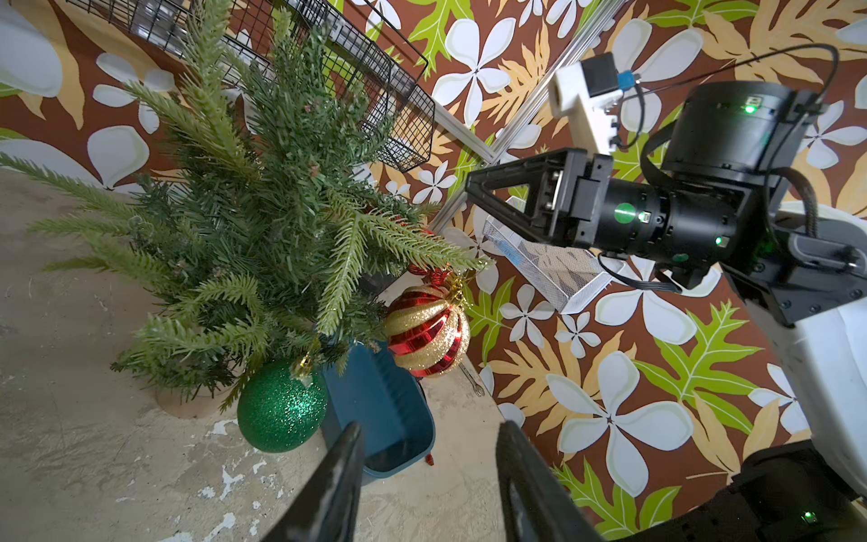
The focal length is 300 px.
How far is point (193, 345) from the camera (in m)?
0.163
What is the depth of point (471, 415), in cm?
66.5
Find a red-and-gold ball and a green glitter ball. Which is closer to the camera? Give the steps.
Red-and-gold ball: pixel (426, 322), depth ≈ 23.8 cm
Green glitter ball: pixel (281, 409), depth ≈ 19.2 cm
Depths: 19.2 < 23.8
Closer to the camera: green glitter ball
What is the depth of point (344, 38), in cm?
47.5
